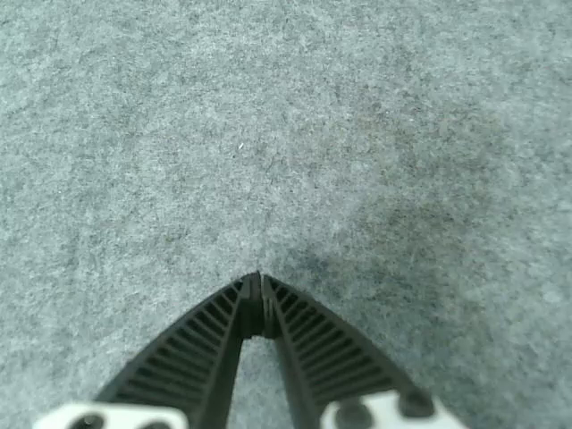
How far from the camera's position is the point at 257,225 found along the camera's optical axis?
16.9cm

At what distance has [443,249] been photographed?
16.0 cm

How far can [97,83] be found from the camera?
198 millimetres

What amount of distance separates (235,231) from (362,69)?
97 millimetres

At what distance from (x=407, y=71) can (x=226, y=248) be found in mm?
116

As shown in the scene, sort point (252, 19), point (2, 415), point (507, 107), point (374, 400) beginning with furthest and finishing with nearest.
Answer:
point (252, 19)
point (507, 107)
point (2, 415)
point (374, 400)

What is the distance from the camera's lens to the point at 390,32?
0.645 feet

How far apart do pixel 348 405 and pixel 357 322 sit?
0.083 metres

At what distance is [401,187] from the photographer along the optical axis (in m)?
0.170

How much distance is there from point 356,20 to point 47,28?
162mm

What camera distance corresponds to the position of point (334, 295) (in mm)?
157

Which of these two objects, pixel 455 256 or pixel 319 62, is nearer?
pixel 455 256

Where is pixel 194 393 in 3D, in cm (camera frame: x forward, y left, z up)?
(8.1, 1.8, -3.6)

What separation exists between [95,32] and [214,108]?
82 millimetres

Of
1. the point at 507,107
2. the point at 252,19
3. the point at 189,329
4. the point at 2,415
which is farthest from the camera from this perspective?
the point at 252,19

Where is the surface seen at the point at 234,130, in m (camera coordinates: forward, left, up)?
(0.185, 0.023, 0.039)

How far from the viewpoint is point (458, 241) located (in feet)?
0.526

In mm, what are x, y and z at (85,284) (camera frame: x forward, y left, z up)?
(165, 81, -29)

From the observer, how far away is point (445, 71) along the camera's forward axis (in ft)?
0.611

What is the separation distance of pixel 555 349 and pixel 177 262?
146mm

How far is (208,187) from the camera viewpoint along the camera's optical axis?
6.94 inches

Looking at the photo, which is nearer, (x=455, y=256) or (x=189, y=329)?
(x=189, y=329)

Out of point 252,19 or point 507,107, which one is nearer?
point 507,107
